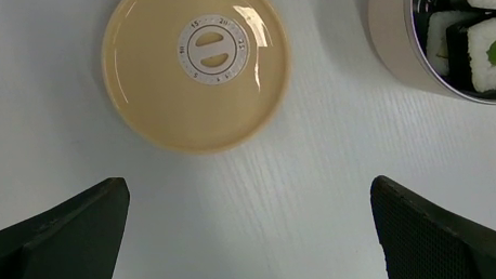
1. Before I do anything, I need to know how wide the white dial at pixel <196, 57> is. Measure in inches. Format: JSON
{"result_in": 1.7}
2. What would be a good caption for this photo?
A gripper hovers over a pale table with a tan dial-topped lid and a round container of sushi-like food.
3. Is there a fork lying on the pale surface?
No, there is no fork in view.
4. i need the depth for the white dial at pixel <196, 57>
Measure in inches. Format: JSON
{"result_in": 10.3}
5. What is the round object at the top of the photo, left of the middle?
It is a tan lid with a white numbered dial in its center.
